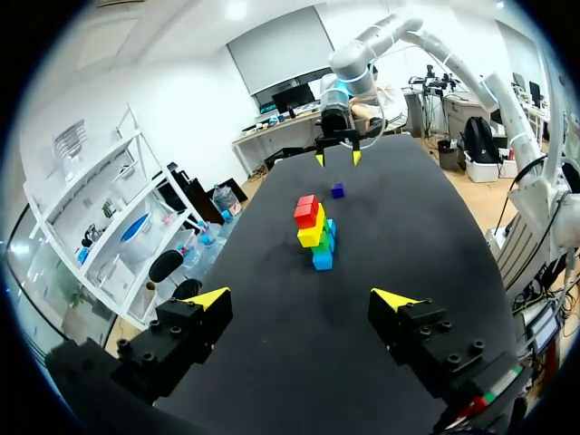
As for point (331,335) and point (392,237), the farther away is point (392,237).
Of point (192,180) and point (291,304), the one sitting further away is point (192,180).
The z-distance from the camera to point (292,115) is 2.367 metres.
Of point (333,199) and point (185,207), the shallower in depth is point (333,199).
